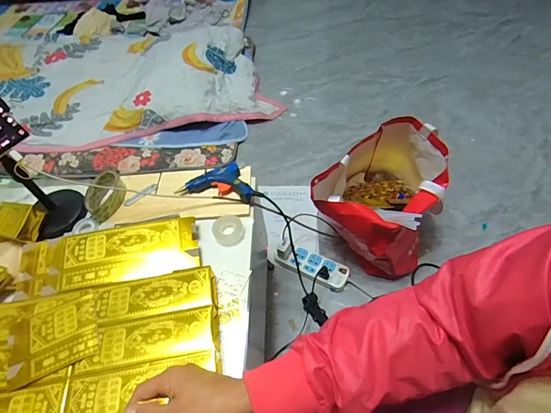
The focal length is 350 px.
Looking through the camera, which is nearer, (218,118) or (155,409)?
(155,409)

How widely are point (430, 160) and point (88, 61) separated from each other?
1464mm

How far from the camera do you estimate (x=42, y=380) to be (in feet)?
1.53

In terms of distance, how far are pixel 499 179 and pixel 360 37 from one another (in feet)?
3.16

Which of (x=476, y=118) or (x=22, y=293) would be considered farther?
(x=476, y=118)

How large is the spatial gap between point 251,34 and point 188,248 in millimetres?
1333

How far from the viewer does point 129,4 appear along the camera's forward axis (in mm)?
1862

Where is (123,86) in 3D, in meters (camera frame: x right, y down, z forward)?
(-0.598, -0.470, 1.380)

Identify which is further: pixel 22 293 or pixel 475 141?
pixel 475 141

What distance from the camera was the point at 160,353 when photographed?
47.7 cm

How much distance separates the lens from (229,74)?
4.523 feet

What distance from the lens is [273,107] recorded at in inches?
53.32

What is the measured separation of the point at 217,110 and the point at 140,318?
90.1 cm

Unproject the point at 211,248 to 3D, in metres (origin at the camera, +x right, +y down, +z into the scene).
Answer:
(-0.111, 0.074, 0.611)

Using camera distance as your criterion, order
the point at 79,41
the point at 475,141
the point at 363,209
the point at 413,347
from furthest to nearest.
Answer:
the point at 79,41
the point at 475,141
the point at 363,209
the point at 413,347

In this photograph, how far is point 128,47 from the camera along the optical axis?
5.099ft

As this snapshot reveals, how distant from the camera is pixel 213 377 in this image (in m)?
0.37

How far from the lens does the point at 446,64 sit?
1494mm

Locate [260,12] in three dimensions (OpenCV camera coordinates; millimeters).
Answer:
(-73, -965, 1744)

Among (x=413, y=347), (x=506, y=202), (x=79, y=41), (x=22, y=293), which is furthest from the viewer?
(x=79, y=41)

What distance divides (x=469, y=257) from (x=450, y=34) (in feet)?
5.68

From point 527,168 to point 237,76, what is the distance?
3.510 ft

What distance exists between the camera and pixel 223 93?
1316 mm
